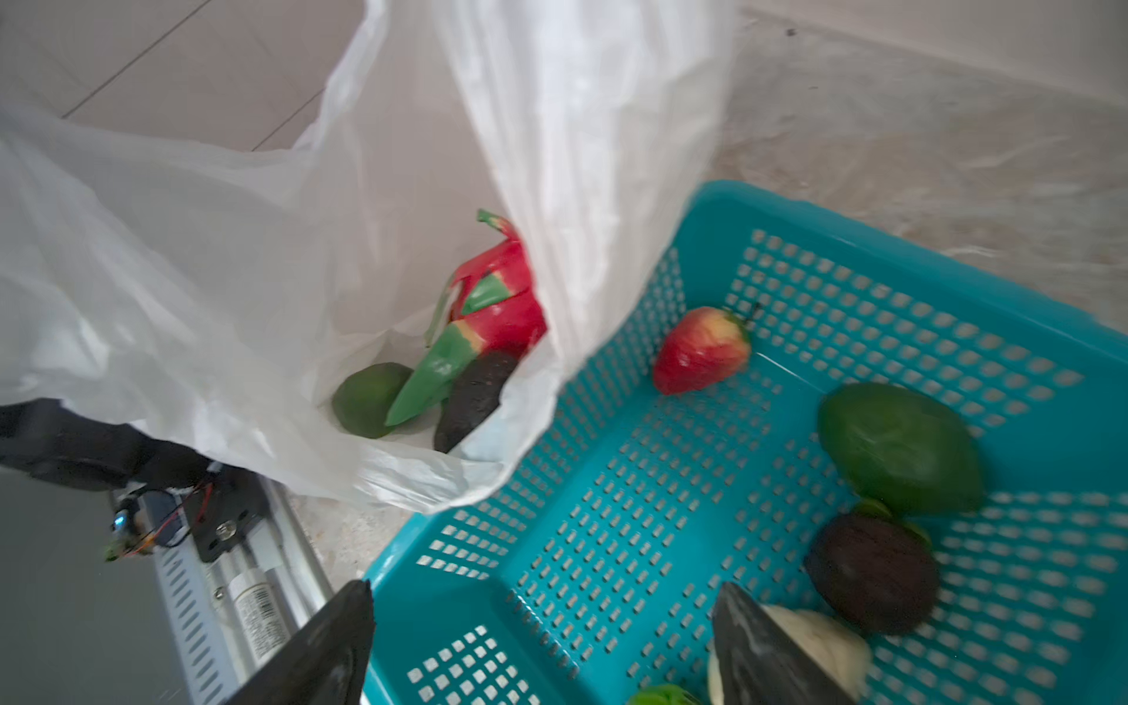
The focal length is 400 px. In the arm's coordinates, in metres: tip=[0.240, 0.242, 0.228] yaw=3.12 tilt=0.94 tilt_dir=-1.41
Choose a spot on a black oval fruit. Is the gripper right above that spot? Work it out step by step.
Black oval fruit: at (871, 566)
Going straight down, the gripper lands at: (614, 587)
Gap right in the image ~ 0.140 m
Gap up in the image ~ 0.009 m
Image right, in the arm's axes = (cos(yaw), sin(yaw)) = (cos(3.12), sin(3.12)) = (-1.000, 0.022)
Image up, in the arm's axes = (-sin(yaw), cos(yaw)) = (-0.022, -1.000)
Move = gap right * image right + gap up * image up = 0.140 * (-1.000, 0.022) + 0.009 * (-0.022, -1.000) = (-0.140, -0.006) m
Goal = tip + move = (0.240, 0.242) + (-0.140, -0.006) = (0.100, 0.236) m
Length of the move = sqrt((-0.140)**2 + (-0.006)**2) = 0.140 m
Lined up (within 0.02 m)? 0.140 >= 0.02, so no
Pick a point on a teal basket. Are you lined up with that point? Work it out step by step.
Teal basket: at (546, 593)
Going straight down, the gripper lands at: (614, 587)
Gap right in the image ~ -0.050 m
Gap up in the image ~ -0.004 m
Image right, in the arm's axes = (cos(yaw), sin(yaw)) = (cos(3.12), sin(3.12)) = (-1.000, 0.022)
Image up, in the arm's axes = (-sin(yaw), cos(yaw)) = (-0.022, -1.000)
Move = gap right * image right + gap up * image up = -0.050 * (-1.000, 0.022) + (-0.004) * (-0.022, -1.000) = (0.050, 0.003) m
Goal = tip + move = (0.240, 0.242) + (0.050, 0.003) = (0.290, 0.245) m
Length of the move = sqrt(0.050**2 + 0.003**2) = 0.050 m
Lined up (within 0.02 m)? 0.050 >= 0.02, so no
